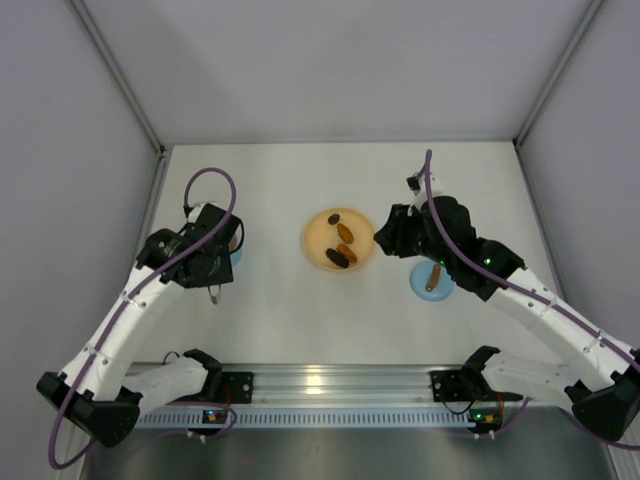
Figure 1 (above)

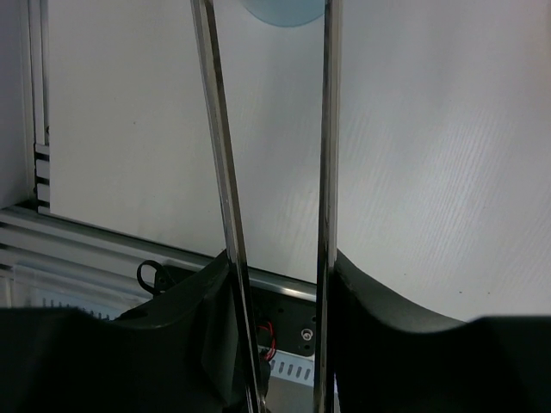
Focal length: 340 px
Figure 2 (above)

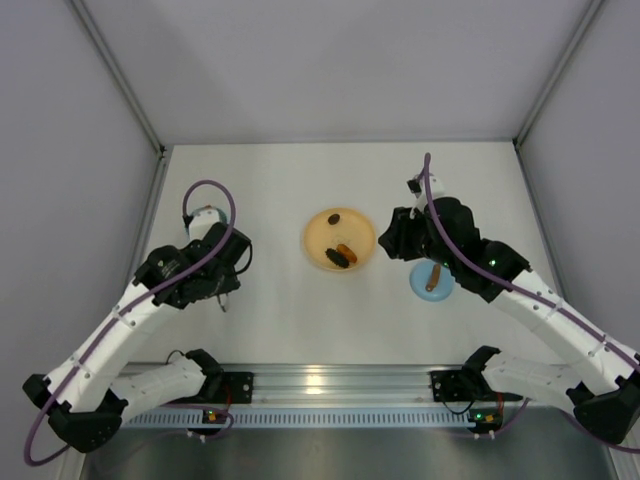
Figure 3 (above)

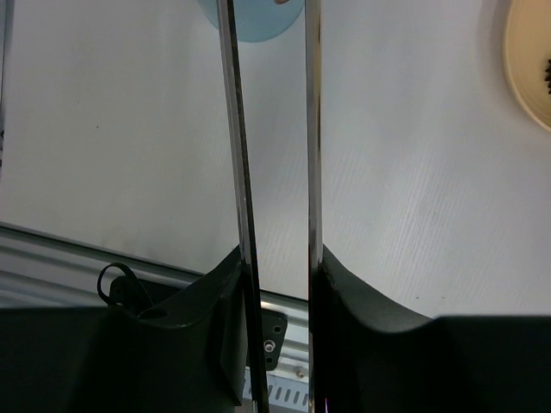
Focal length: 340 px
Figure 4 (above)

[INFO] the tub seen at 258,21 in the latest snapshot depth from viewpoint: 268mm
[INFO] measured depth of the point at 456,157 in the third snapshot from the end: 313mm
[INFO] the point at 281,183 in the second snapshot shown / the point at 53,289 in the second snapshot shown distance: 325mm
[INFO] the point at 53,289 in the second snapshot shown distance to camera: 421mm
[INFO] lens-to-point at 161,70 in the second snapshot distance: 323mm
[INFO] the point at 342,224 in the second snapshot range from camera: 349mm
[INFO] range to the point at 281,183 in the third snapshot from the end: 343mm
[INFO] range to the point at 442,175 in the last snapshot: 340mm
